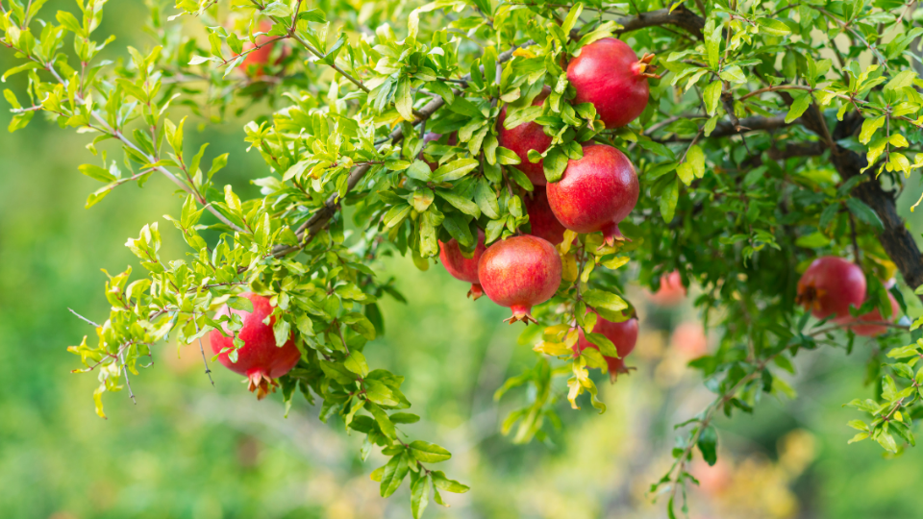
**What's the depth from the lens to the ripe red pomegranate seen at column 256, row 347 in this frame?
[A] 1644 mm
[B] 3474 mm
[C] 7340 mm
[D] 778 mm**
[D]

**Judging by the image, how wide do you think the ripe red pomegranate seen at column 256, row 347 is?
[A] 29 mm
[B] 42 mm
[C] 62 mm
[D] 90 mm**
[D]

